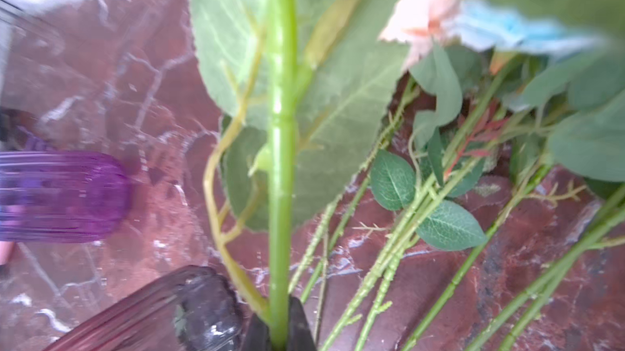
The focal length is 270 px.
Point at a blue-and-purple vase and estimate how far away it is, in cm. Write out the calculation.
Position in the image: (23, 195)
Endpoints: (14, 241), (15, 151)
Apparent span = √((15 − 14)² + (241 − 151)²) = 90 px
Actual span ≈ 8.4 cm
Distance = focal length × actual span / apparent span = 270 × 8.4 / 90 = 25.2 cm
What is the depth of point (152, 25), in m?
0.382
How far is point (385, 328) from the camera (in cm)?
21.9
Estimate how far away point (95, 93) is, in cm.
41.6
